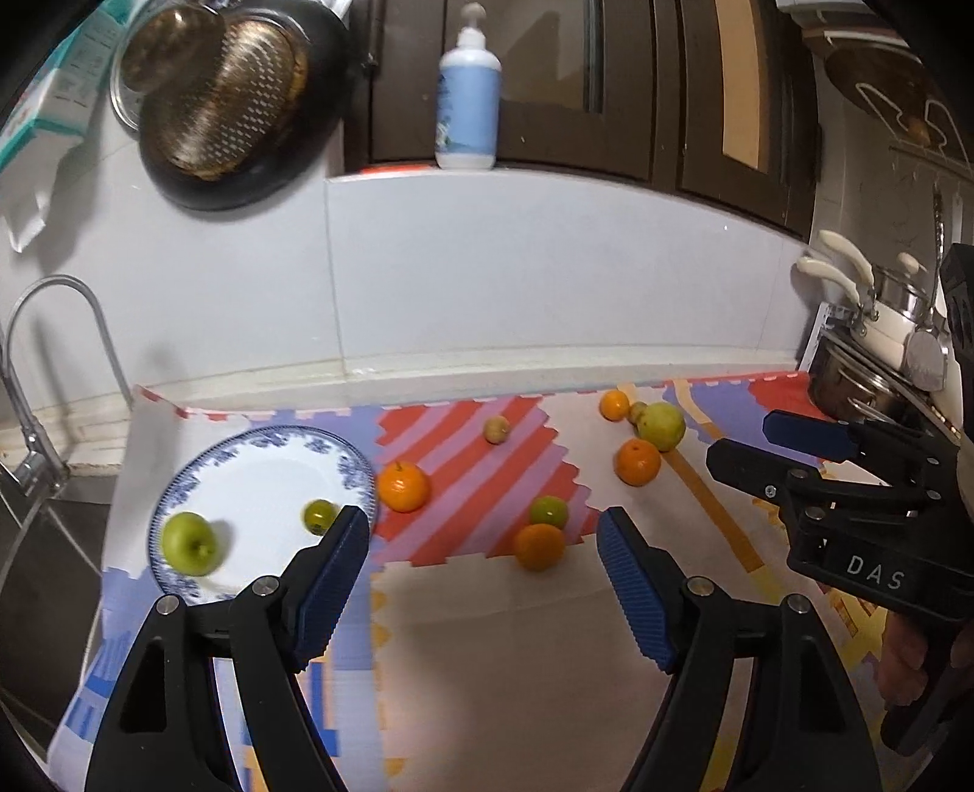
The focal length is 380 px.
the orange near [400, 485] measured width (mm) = 41
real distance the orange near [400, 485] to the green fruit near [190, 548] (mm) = 172
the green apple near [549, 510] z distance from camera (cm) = 27
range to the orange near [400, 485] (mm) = 273
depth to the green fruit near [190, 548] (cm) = 19
